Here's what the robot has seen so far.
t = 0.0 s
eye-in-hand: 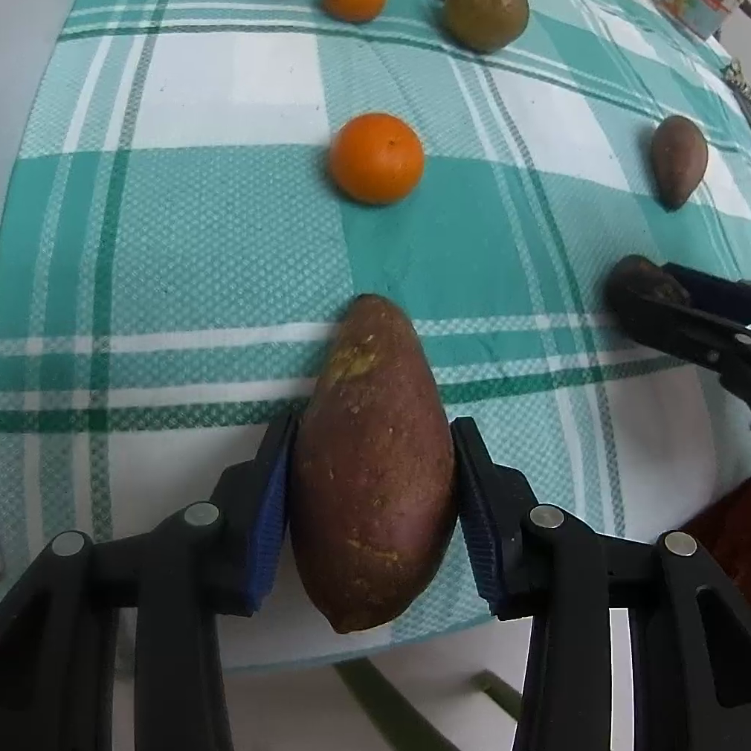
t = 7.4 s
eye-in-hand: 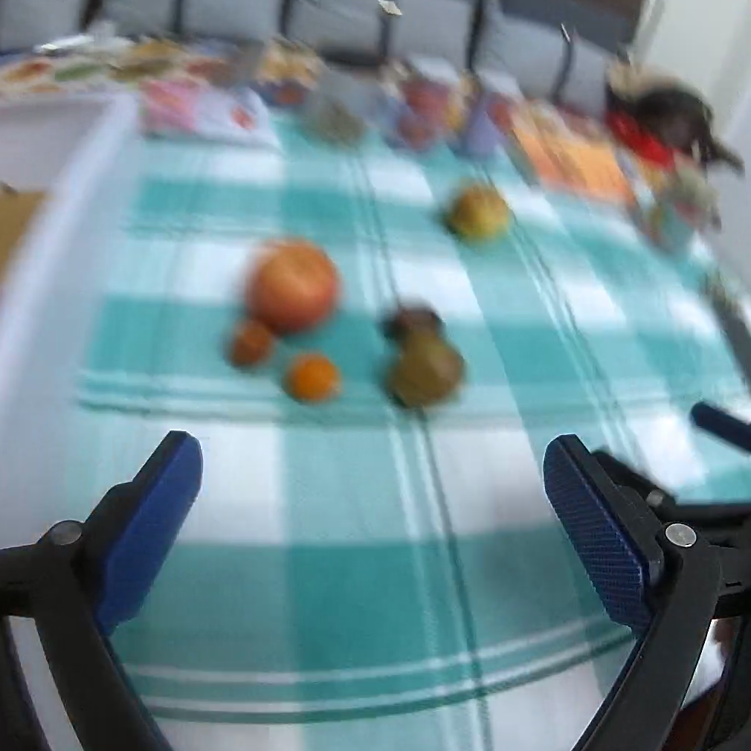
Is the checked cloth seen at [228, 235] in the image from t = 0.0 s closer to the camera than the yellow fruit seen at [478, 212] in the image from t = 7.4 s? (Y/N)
Y
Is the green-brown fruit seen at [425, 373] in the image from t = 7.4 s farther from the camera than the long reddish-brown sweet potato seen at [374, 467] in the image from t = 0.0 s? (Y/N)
Y
